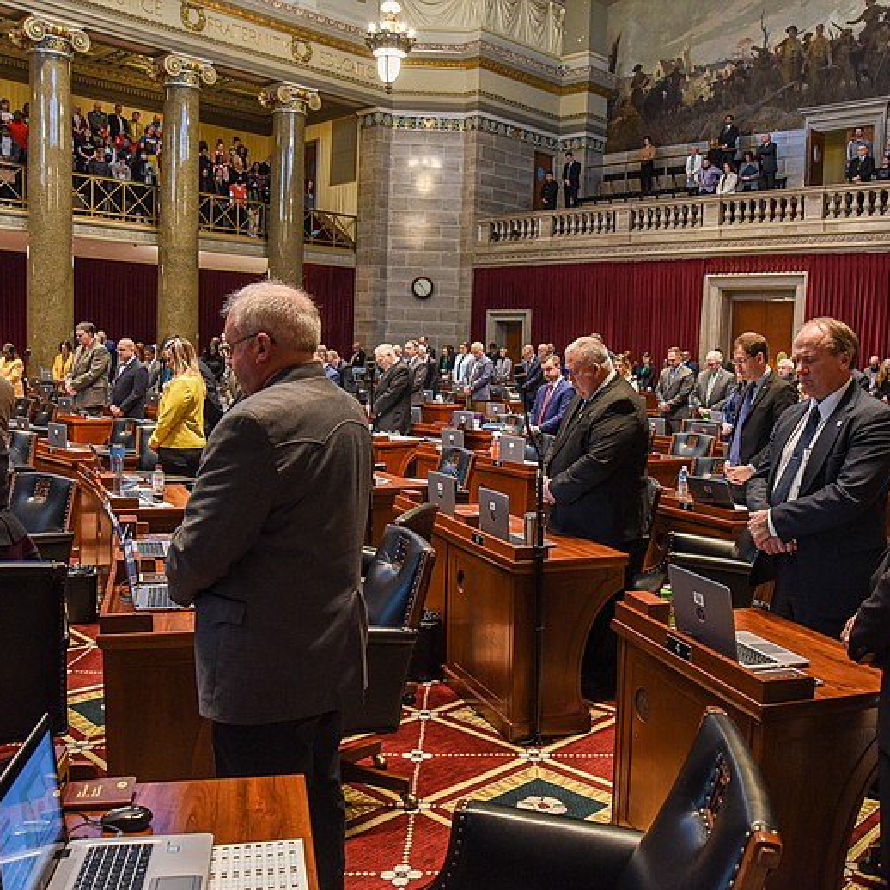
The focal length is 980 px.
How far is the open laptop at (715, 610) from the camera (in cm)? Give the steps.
Endpoints: (669, 589), (808, 664)
Real size ≈ 37.2 cm
Size in the image = sqrt((808 - 669)^2 + (664 - 589)^2) = 158 px
Distance from the camera = focal length * real size / size in the image = 980 * 37.2 / 158 = 230.7 cm
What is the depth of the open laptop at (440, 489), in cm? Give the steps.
Endpoints: (441, 472), (442, 512)
Real size ≈ 17.5 cm
Size in the image = sqrt((442 - 441)^2 + (512 - 472)^2) = 40 px
Distance from the camera = focal length * real size / size in the image = 980 * 17.5 / 40 = 428.8 cm
